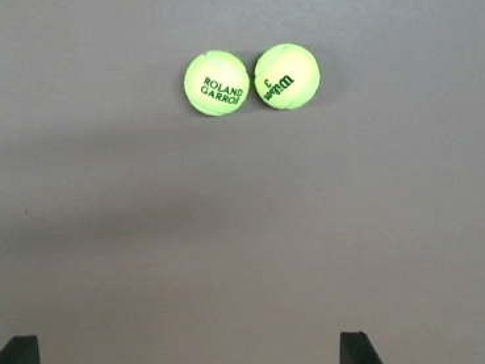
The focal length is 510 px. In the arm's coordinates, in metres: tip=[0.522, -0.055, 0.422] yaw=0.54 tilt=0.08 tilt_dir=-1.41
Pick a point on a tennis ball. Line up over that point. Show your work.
Tennis ball: at (216, 83)
Spot straight below the gripper: (222, 137)
Error right in the picture ≈ -0.004 m
Error up in the picture ≈ 0.064 m
Picture right, in the arm's axes = (cos(yaw), sin(yaw)) = (cos(0.54), sin(0.54)) = (0.858, 0.514)
Picture up, in the arm's axes = (-sin(yaw), cos(yaw)) = (-0.514, 0.858)
Move = error right * picture right + error up * picture up = -0.004 * (0.858, 0.514) + 0.064 * (-0.514, 0.858) = (-0.036, 0.053) m
Goal = tip + move = (0.522, -0.055) + (-0.036, 0.053) = (0.486, -0.002) m
Distance to move = sqrt((-0.036)^2 + 0.053^2) = 0.064 m
Lined up before the move (within 0.02 m)? 0.064 >= 0.02, so no
